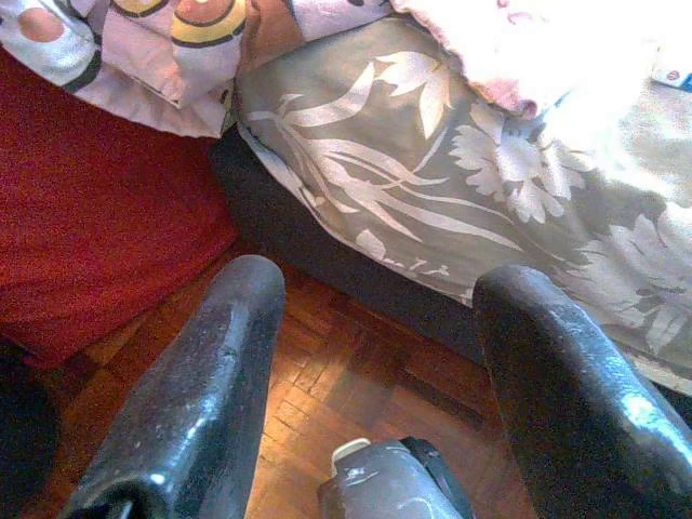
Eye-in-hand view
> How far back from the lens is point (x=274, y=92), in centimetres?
Maybe 37 cm.
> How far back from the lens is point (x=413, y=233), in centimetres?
Maybe 39 cm.
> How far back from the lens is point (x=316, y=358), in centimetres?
Maybe 63 cm.
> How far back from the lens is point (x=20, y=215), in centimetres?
Maybe 45 cm.
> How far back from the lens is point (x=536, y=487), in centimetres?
Maybe 7 cm.
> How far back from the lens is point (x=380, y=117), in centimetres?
Maybe 34 cm.
